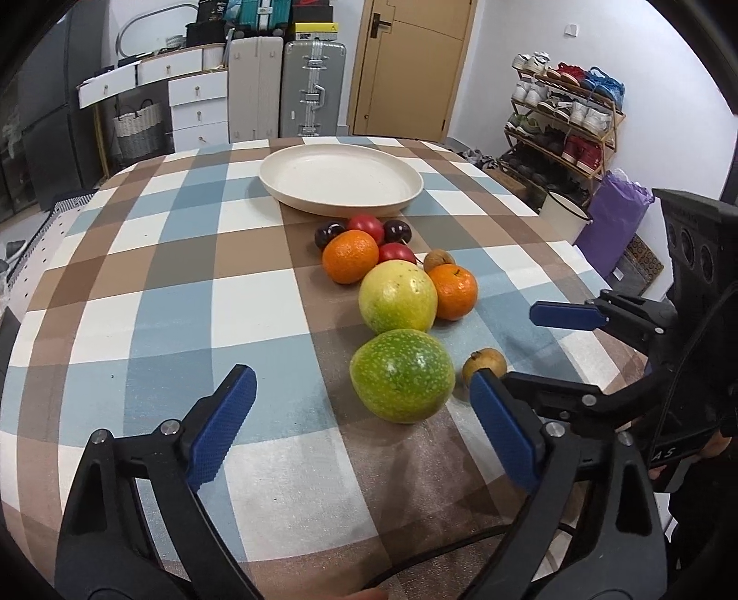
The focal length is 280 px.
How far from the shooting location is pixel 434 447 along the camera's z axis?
0.449 feet

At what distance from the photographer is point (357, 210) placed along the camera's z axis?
0.824ft

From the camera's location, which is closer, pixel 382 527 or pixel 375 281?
pixel 382 527

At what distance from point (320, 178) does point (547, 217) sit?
1151 mm

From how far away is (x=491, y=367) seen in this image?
14.9 cm

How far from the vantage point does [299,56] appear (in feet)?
3.60

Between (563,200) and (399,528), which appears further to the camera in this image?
(563,200)

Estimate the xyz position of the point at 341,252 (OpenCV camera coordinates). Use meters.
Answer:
(-0.014, -0.026, 0.194)

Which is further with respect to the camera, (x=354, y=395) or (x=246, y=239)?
(x=246, y=239)

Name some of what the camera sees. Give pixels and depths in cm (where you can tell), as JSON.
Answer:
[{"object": "cream plate", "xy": [340, 178], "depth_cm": 34.7}, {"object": "shoe rack", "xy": [565, 125]}, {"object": "checked bench", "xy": [139, 296], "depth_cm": 17.6}, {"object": "green fruit", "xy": [402, 376], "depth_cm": 12.0}]

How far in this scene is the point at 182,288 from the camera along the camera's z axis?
190mm

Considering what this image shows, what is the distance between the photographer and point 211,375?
148mm

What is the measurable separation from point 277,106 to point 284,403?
1.64 meters

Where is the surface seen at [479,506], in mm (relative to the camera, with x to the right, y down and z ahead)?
(65, 119, 111)

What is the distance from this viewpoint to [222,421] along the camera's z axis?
0.08 meters

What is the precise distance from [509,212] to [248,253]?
0.35 metres

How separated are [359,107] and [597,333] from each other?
7.177 feet

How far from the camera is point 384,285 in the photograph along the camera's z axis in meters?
0.16
